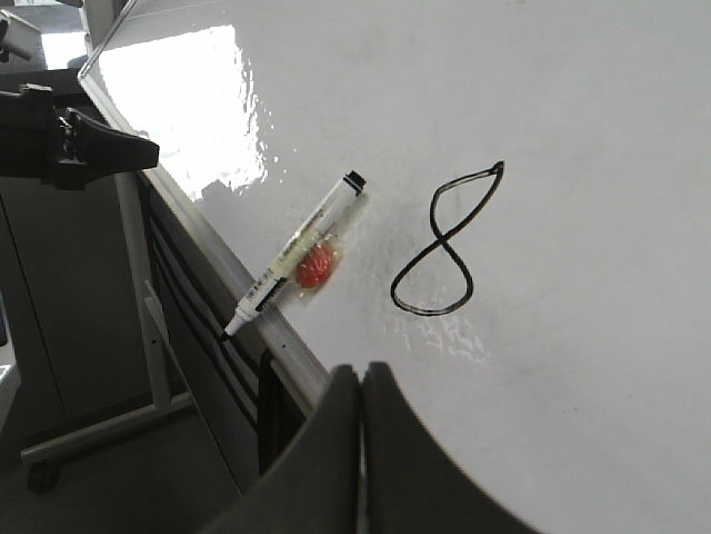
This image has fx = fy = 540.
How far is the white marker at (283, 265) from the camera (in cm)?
34.4
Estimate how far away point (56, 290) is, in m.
1.039
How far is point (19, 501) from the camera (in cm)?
126.0
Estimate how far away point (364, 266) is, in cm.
33.5
